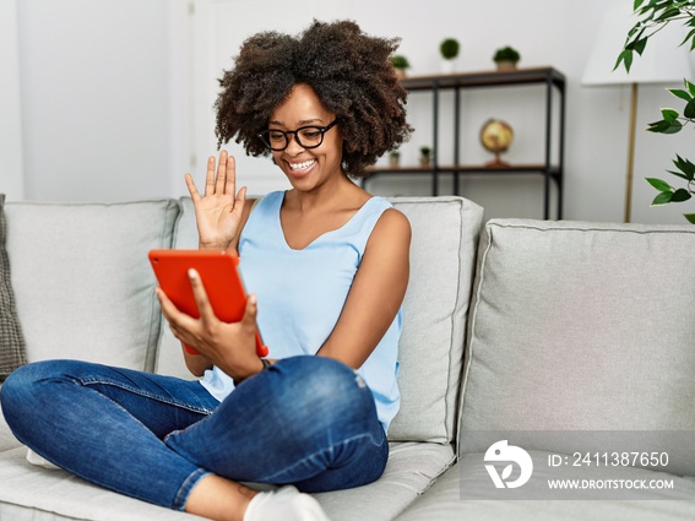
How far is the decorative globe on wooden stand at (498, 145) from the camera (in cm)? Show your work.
Edge pixels: (496, 118), (496, 166)
Real span ~ 24.6 cm
Span in pixels = 166 - 118 = 48 px
Focal length ~ 800 px
Distance = focal length * real span / span in pixels = 800 * 24.6 / 48 = 410.0 cm
